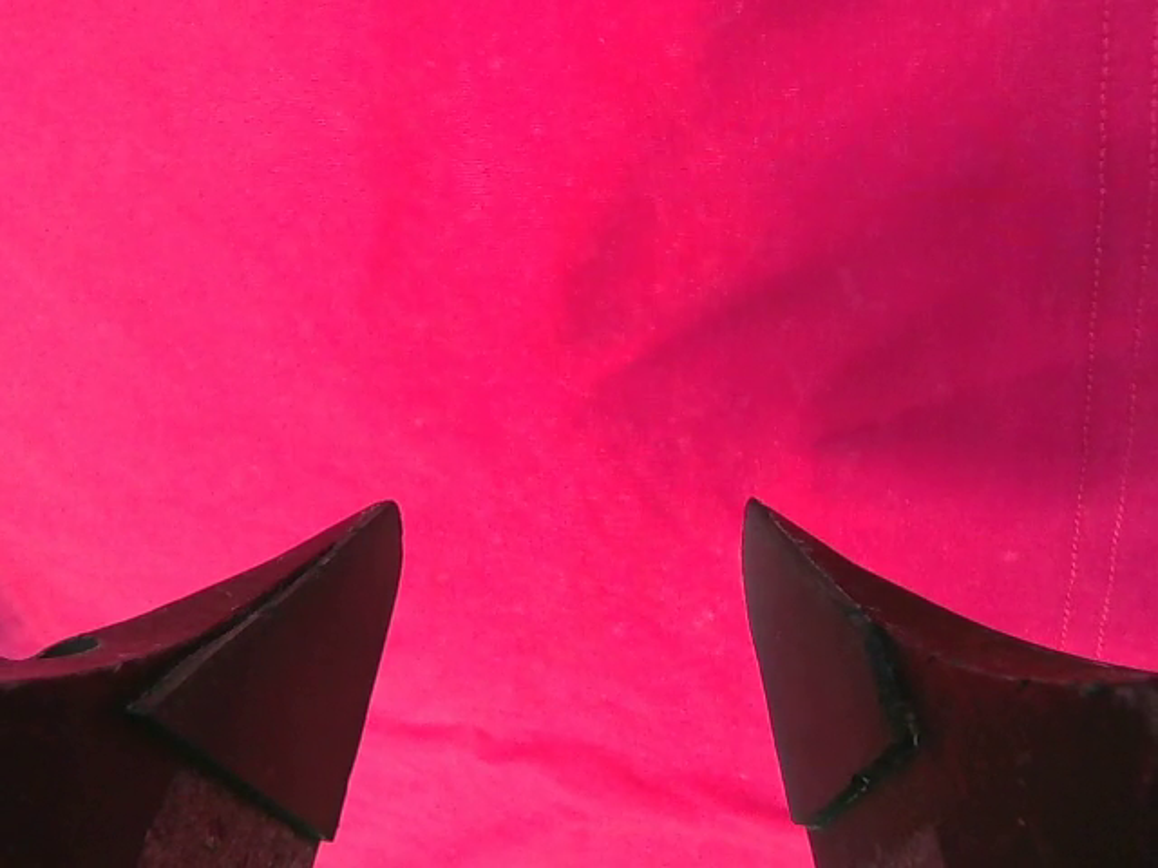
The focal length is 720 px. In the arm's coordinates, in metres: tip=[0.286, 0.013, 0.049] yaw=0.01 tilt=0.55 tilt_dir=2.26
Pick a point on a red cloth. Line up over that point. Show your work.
Red cloth: pixel (565, 279)
Where the gripper would land: (630, 439)
Error right in the image ≈ -0.017 m
Error up in the image ≈ 0.040 m
Image right, in the arm's axes = (cos(yaw), sin(yaw)) = (cos(0.01), sin(0.01)) = (1.000, 0.010)
Image up, in the arm's axes = (-sin(yaw), cos(yaw)) = (-0.010, 1.000)
Move = error right * image right + error up * image up = -0.017 * (1.000, 0.010) + 0.040 * (-0.010, 1.000) = (-0.017, 0.040) m
New position = tip + move = (0.286, 0.013) + (-0.017, 0.040) = (0.269, 0.053) m
Distance to move = sqrt((-0.017)^2 + 0.040^2) = 0.043 m
Already lined up (within 0.02 m)? 0.043 >= 0.02, so no
